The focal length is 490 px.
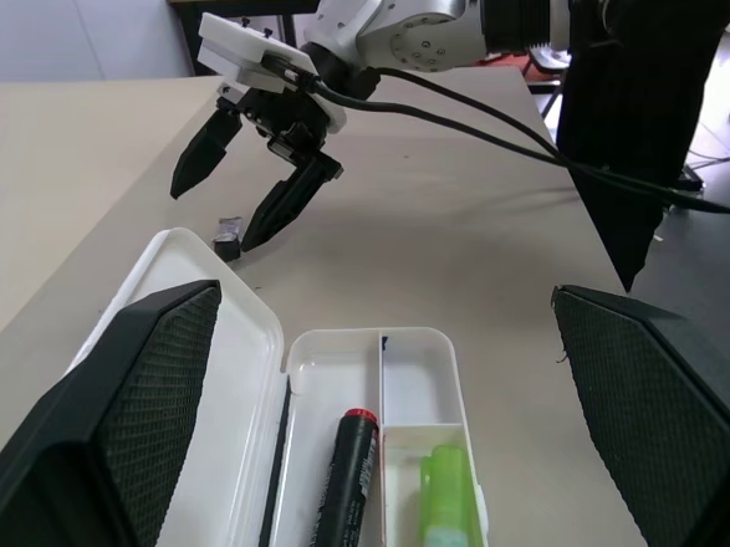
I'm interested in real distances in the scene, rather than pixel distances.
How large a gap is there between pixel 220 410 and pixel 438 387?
108mm

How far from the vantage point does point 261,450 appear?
0.713 ft

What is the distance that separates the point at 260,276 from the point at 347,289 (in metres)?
0.06

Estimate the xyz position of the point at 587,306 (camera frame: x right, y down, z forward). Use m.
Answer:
(0.041, 0.006, 0.090)

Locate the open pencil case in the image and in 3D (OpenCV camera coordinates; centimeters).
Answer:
(331, 353), at (-1.9, 4.5, 27.5)

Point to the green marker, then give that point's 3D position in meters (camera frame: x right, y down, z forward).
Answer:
[443, 501], at (0.030, 0.087, 0.188)

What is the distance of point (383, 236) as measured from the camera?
36.5cm

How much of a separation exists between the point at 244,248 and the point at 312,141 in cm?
8.7

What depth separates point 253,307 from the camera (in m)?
0.26

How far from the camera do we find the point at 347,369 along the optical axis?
0.880 feet

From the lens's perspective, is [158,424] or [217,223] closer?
[158,424]

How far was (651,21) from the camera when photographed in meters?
0.25

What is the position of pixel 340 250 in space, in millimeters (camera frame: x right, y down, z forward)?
(-18, -17, 355)

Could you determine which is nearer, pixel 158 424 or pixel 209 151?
pixel 158 424

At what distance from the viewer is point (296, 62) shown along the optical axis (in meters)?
0.27

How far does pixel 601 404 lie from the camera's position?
0.277 feet

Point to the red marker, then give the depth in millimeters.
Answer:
[346, 489], 201 millimeters

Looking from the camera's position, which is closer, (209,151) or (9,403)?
(9,403)

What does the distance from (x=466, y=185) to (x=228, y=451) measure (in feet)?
0.96

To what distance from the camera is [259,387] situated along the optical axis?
24.0 centimetres

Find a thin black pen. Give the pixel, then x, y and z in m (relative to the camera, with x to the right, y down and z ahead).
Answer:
(277, 471), at (-0.039, 0.089, 0.219)

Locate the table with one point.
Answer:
(479, 254)
